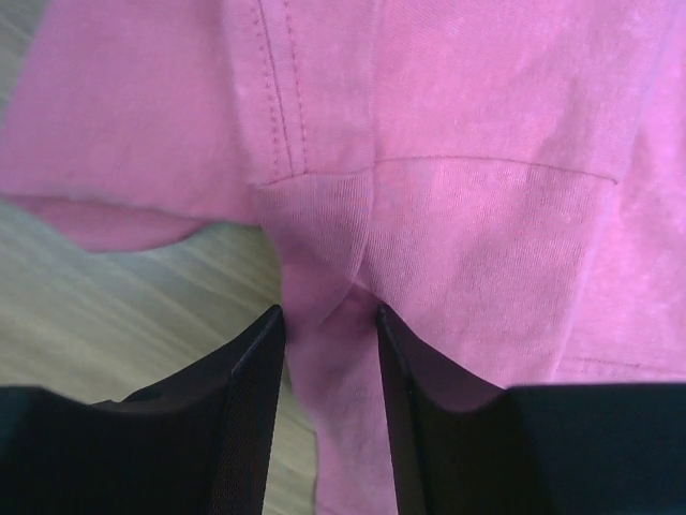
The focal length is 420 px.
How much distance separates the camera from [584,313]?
0.18 meters

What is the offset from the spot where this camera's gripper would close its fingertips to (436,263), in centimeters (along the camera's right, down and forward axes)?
(3.8, -1.8, 0.1)

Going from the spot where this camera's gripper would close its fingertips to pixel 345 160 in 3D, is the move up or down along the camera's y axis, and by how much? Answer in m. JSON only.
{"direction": "up", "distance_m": 0.051}

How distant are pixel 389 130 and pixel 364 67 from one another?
0.02m

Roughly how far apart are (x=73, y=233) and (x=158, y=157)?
0.130 ft

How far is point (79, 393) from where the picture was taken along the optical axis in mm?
156

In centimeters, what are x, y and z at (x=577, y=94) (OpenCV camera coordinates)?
(7.8, -5.6, 14.1)

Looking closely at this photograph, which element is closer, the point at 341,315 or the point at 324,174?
the point at 324,174

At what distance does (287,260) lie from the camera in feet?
0.48

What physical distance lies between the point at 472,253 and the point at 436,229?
0.02 metres

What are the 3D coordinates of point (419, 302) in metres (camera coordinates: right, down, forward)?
(0.027, 0.015, 0.153)

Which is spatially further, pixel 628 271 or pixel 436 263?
pixel 628 271

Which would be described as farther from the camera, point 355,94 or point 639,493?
point 355,94

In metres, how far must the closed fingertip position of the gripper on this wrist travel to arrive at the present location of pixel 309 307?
0.008

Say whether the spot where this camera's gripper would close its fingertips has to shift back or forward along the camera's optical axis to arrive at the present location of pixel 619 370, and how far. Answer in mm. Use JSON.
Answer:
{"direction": "forward", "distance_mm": 36}

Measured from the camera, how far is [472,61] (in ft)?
0.43

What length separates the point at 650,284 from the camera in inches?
6.95

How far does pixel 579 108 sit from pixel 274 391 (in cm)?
13.7

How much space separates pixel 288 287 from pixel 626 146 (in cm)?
13.1

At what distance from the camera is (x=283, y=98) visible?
12.8 centimetres

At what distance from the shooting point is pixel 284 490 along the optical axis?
0.602 feet

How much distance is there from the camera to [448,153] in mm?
142

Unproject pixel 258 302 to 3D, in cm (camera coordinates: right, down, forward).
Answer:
(-3.3, 1.6, 15.8)

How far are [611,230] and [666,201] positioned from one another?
0.071 ft

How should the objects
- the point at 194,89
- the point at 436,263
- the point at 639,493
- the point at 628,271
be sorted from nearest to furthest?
the point at 639,493
the point at 194,89
the point at 436,263
the point at 628,271

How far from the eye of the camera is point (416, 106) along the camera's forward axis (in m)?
0.14

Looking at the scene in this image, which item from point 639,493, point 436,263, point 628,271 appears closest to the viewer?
point 639,493
